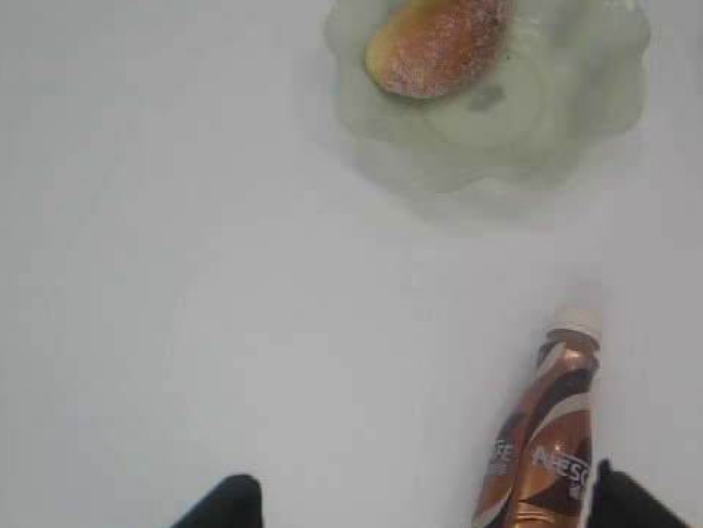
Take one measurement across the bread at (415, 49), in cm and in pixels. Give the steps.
Actual size ~ 9.3 cm
Edge pixels: (367, 49), (500, 49)
Apparent size = 500 - 367 = 133 px
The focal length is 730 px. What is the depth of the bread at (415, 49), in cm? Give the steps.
Depth = focal length * actual size / apparent size = 730 * 9.3 / 133 = 51.0 cm
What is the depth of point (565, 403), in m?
0.424
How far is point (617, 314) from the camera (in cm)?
48.8
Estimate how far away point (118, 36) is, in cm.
56.2
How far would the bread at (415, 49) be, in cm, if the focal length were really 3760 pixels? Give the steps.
Depth = focal length * actual size / apparent size = 3760 * 9.3 / 133 = 262.9 cm
